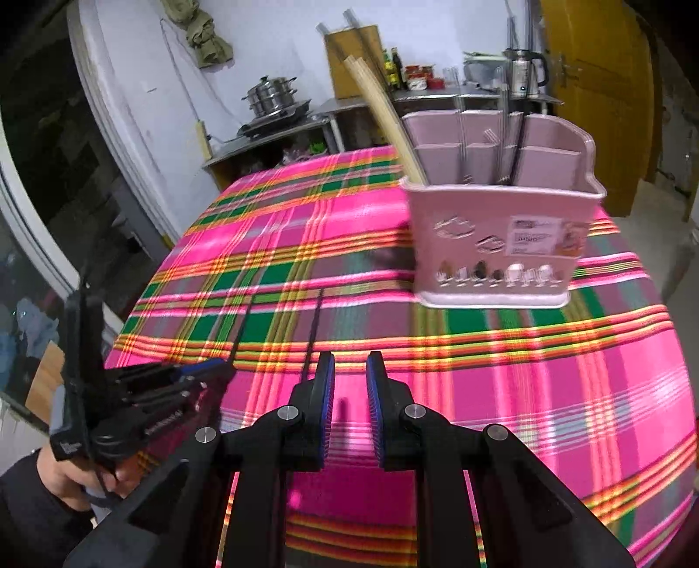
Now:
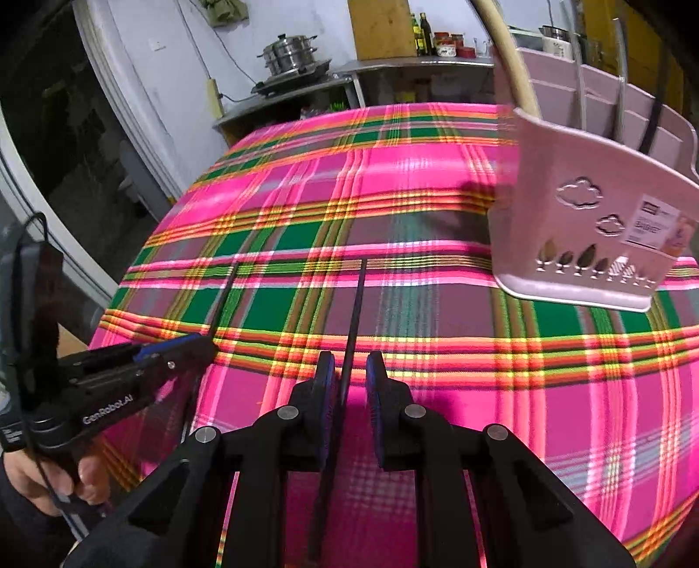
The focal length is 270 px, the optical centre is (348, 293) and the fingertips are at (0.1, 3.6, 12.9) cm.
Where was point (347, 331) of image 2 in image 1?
[308, 339]
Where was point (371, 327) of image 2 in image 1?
[324, 335]
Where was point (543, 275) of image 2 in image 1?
[448, 289]
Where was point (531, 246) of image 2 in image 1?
[431, 270]
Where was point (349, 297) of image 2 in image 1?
[310, 316]
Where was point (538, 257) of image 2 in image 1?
[438, 277]
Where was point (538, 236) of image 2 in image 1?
[434, 263]
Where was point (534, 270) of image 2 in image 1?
[439, 286]
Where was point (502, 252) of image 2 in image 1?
[418, 275]
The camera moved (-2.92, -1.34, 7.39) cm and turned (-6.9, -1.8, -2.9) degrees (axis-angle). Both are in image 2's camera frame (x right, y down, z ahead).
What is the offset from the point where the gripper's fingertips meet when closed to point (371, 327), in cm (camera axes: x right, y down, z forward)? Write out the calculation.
In image 1: (324, 335)
Lens distortion: small
Without the rotation = (324, 335) rotated by (6.9, 1.8, 2.9) degrees = (332, 301)
Disparity in x = 332 - 371 = -39 px
Pixels from centre = 332 - 348 = -16 px
Depth = (focal length * move right - pixels from centre * move ahead) / disparity = (270 * (-2.92) - (-16) * 7.39) / (-39) = (-788.4 - (-118.24)) / (-39) = -670.16 / (-39) = 17.2 cm
Right of the camera = (x - centre x) * depth / focal length = (371 - 348) * 17.2 / 270 = 1.5 cm
Down from the camera = (y - centre y) * depth / focal length = (327 - 293) * 17.2 / 270 = 2.2 cm
From the fingertips = (right, down, depth) - fingertips = (1.5, 2.2, 17.2) - (0.1, 3.6, 12.9) = (1.4, -1.4, 4.3) cm
Would closing now pinch that exact spot? no
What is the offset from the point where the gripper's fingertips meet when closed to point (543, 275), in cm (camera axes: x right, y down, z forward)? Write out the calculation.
In image 1: (448, 289)
Lens distortion: too large to triangulate
Depth by eye ≈ 13.3 cm
Right of the camera ≈ 11.9 cm
Down from the camera ≈ -1.1 cm
From the fingertips = (right, down, depth) - fingertips = (11.9, -1.1, 13.3) - (0.1, 3.6, 12.9) = (11.8, -4.7, 0.4) cm
Would closing now pinch that exact spot? no
